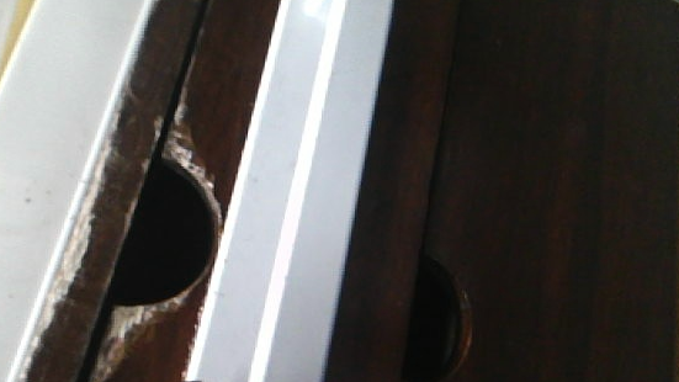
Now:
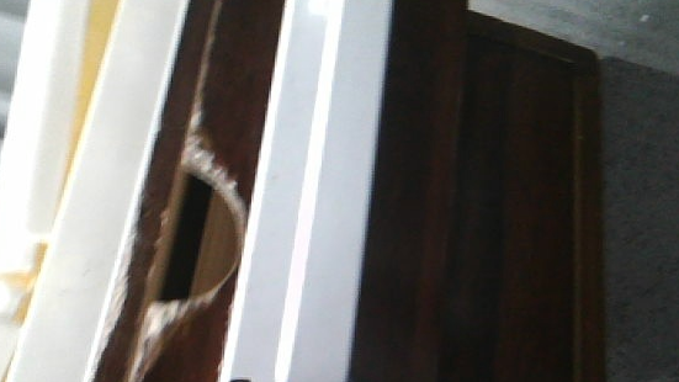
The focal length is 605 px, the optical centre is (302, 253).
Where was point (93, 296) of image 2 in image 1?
[35, 240]
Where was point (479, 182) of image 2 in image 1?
[576, 137]
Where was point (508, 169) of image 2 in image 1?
[609, 124]
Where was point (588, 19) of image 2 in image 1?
out of view
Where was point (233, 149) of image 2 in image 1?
moved
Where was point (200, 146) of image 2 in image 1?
moved
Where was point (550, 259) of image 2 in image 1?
[654, 246]
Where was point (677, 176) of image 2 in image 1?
out of view
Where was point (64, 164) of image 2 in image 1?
[3, 34]
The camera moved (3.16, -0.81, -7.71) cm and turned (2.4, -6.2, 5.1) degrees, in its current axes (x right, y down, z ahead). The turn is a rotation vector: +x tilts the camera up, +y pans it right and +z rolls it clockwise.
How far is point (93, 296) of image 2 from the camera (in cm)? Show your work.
Match in image 1: (35, 240)
Lens distortion: small
Without the rotation = (35, 240) rotated by (-2.4, 6.2, -5.1) degrees = (111, 285)
Parallax in x = 111 − 93 = 18 px
Pixels from centre = 111 − 302 = -191 px
Depth = (focal length × move right − pixels from centre × move ahead) ÷ parallax = (605 × 3.16 − (-191) × (-7.71)) ÷ 18 = (1911.8 − 1472.61) ÷ 18 = 439.19 ÷ 18 = 24.4 cm
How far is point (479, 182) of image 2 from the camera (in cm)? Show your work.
Match in image 1: (576, 137)
Lens distortion: small
Without the rotation = (576, 137) rotated by (-2.4, 6.2, -5.1) degrees = (645, 129)
Parallax in x = 645 − 479 = 166 px
Pixels from centre = 645 − 302 = 343 px
Depth = (focal length × move right − pixels from centre × move ahead) ÷ parallax = (605 × 3.16 − 343 × (-7.71)) ÷ 166 = (1911.8 − (-2644.53)) ÷ 166 = 4556.33 ÷ 166 = 27.4 cm
